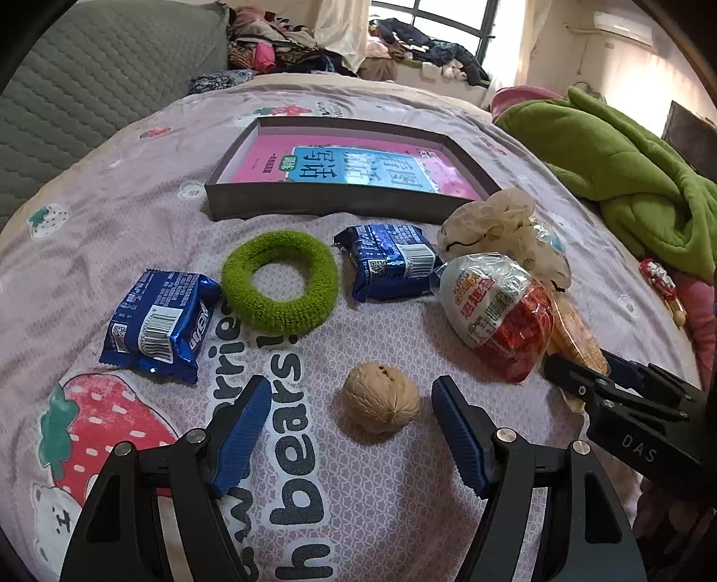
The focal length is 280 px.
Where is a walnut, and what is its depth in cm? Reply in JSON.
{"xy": [381, 403], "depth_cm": 10.1}
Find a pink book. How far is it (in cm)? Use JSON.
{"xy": [354, 168], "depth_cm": 29.4}
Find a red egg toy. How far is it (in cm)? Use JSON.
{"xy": [498, 309], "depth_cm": 12.2}
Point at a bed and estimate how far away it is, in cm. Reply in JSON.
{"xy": [381, 515], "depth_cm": 8.7}
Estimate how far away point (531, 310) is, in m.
0.117
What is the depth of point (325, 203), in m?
0.223
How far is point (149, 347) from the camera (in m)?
0.114
